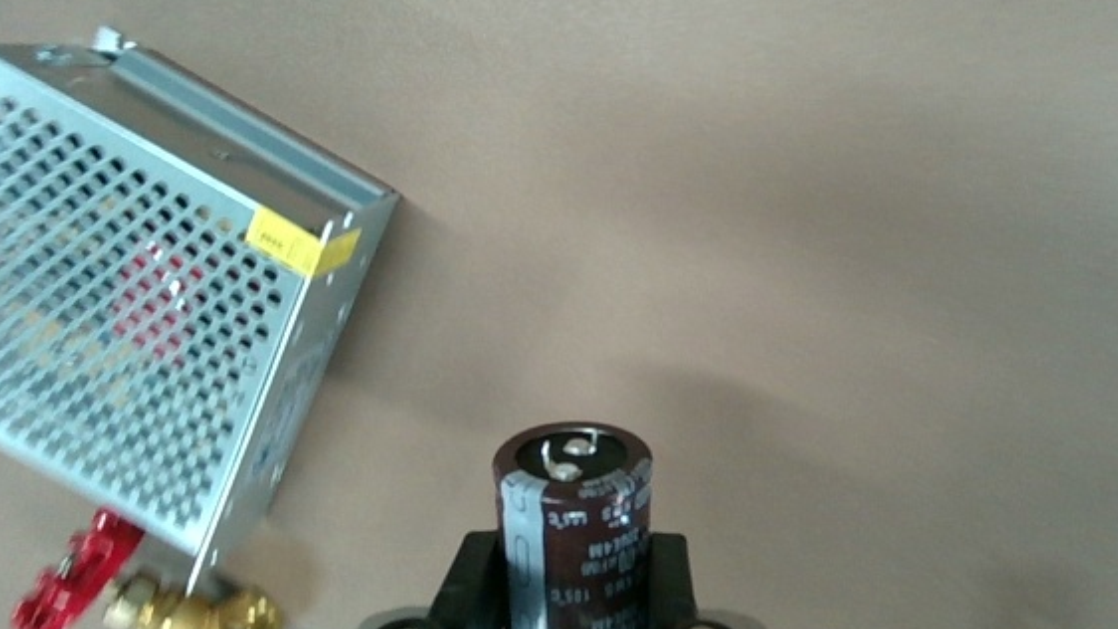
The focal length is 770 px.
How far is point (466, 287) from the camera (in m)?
0.224
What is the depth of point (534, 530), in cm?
13.9
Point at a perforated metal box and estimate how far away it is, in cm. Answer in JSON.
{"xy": [138, 325], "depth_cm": 20.4}
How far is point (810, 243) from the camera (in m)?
0.204
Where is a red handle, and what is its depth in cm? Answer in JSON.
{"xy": [78, 580], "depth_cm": 23.8}
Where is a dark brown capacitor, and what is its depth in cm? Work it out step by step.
Position in the image: (577, 512)
Opposite edges: (506, 560), (649, 560)
Span in pixels = 649 - 506 = 143 px
Real span ≈ 2.7 cm
Depth = focal length * real span / span in pixels = 770 * 2.7 / 143 = 14.5 cm
